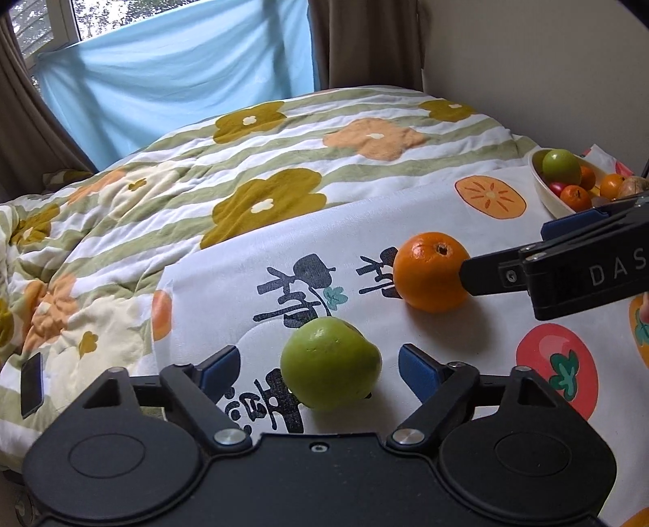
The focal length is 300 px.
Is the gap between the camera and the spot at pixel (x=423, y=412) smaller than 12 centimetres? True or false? true
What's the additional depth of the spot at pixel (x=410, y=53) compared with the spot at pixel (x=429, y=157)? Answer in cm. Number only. 42.0
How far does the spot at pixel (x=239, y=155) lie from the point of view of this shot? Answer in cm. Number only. 79.5
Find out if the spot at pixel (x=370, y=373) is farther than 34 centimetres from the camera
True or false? false
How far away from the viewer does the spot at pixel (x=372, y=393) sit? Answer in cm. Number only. 17.3
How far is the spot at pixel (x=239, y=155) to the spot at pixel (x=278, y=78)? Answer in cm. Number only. 77.0
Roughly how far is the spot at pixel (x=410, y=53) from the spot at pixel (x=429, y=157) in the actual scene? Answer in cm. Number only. 91.3
